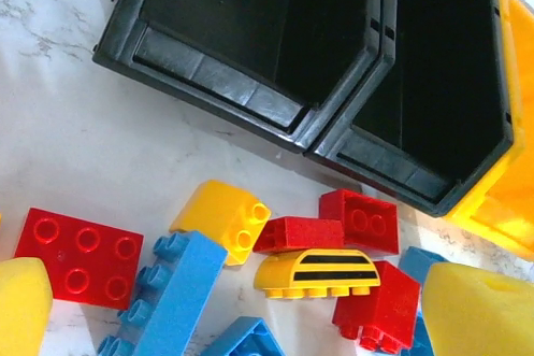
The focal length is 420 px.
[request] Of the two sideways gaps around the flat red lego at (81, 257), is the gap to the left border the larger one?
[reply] No
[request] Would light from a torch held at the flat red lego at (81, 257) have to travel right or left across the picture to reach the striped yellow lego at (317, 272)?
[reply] Right
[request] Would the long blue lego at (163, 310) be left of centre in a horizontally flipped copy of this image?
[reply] No
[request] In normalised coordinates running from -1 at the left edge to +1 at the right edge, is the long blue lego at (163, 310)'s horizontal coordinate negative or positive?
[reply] Negative
